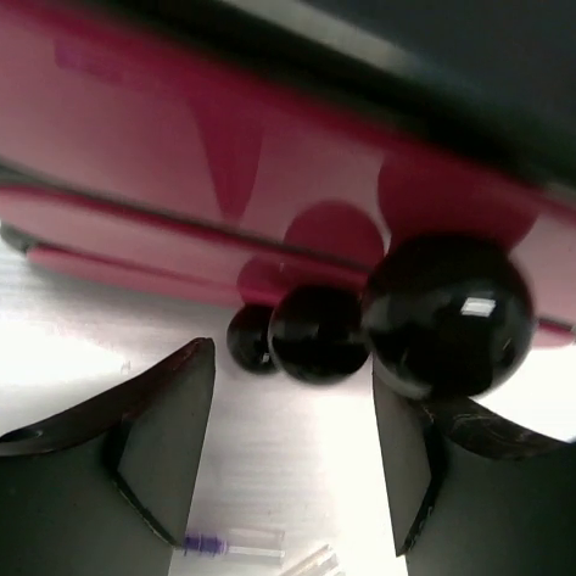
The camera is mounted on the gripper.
(1) How much do the fingers need to go left or right to get in line with the black knob @ 448,322?
Solution: Right by 2.8 cm.
(2) I'd like the distance from the camera to the black knob @ 448,322.
Solution: 7.5 cm.
